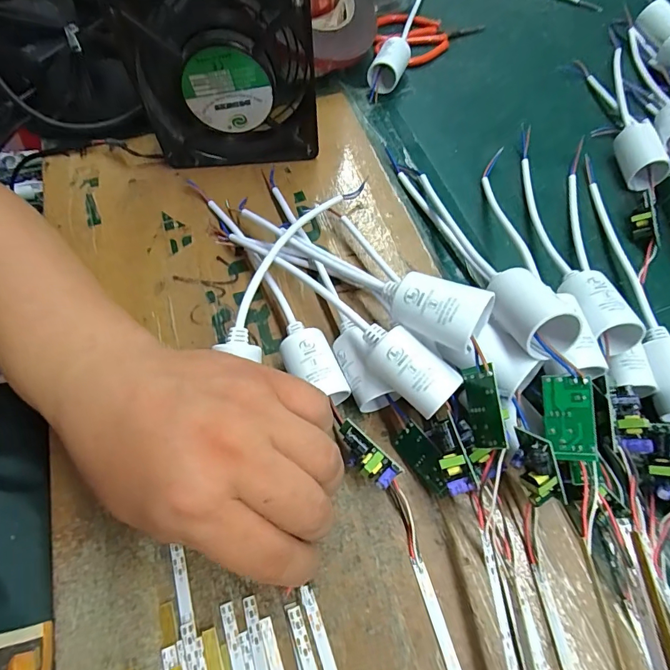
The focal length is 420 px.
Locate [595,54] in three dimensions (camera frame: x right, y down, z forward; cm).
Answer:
(25.5, -27.6, 41.5)

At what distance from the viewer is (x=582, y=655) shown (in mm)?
193

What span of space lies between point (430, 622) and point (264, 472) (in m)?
0.117

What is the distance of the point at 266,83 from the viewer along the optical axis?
286 mm

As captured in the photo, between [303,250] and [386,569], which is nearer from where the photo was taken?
[386,569]

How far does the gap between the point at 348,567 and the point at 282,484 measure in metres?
0.081

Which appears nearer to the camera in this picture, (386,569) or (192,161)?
(386,569)

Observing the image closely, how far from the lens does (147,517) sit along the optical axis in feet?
0.512

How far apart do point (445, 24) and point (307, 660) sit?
1.762 ft

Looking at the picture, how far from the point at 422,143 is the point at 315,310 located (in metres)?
0.181

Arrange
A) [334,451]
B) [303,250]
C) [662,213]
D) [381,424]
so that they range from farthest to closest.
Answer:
[662,213] > [303,250] > [381,424] > [334,451]

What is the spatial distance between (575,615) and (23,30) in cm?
53.2

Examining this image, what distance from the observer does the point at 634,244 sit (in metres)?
0.303

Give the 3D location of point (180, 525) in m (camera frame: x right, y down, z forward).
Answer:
(-0.055, 0.068, 0.151)

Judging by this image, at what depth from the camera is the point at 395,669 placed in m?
0.194

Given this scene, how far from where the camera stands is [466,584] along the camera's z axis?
20.8 cm

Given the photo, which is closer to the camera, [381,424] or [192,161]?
[381,424]

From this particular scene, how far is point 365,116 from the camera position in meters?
0.372

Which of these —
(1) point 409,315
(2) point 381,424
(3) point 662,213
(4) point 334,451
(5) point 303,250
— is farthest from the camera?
(3) point 662,213

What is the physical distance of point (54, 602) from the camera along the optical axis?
0.207 meters

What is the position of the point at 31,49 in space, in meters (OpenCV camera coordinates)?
(-0.237, -0.223, 0.330)

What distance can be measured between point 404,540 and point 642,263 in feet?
0.820

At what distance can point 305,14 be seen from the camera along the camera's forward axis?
0.832 ft
